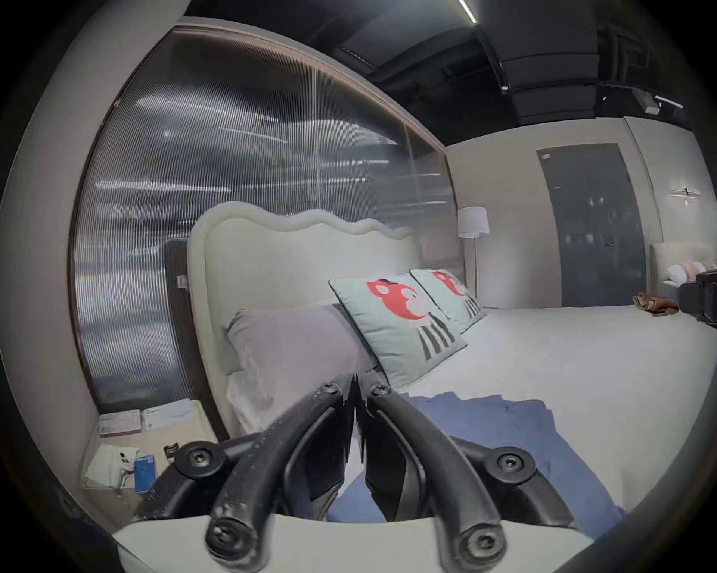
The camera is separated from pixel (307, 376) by 47.5 cm.
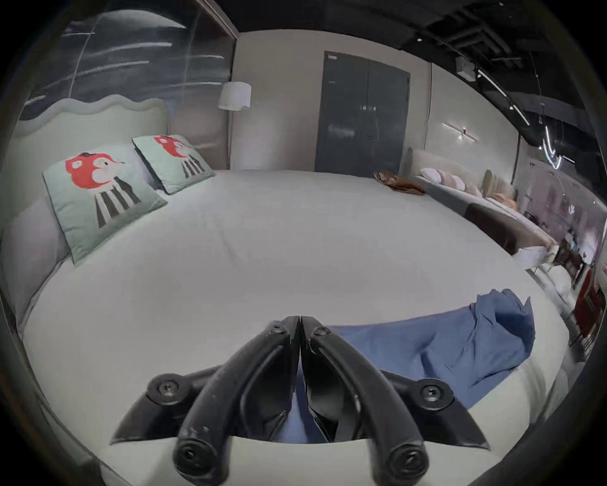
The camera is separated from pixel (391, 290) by 26.9 cm.
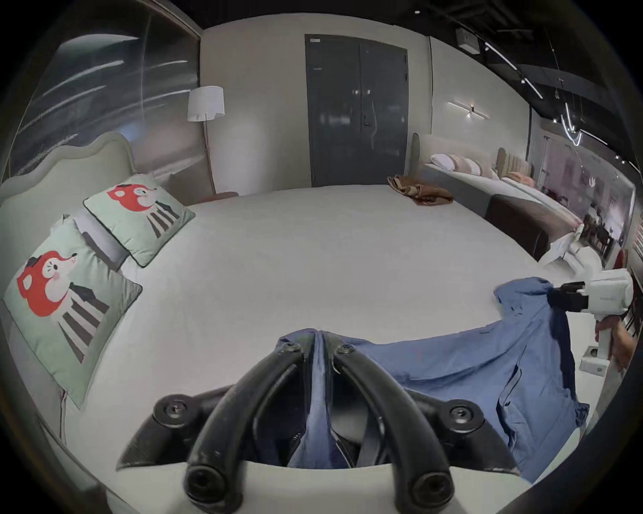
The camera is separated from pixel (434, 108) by 198.7 cm.
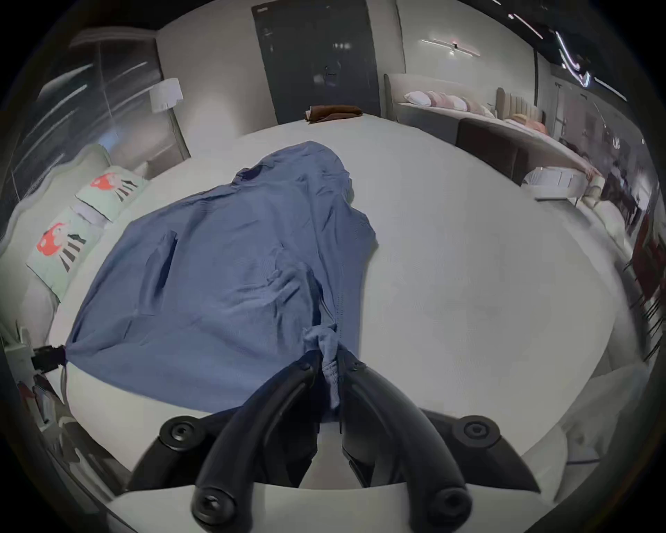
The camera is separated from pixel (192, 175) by 54.7 cm.
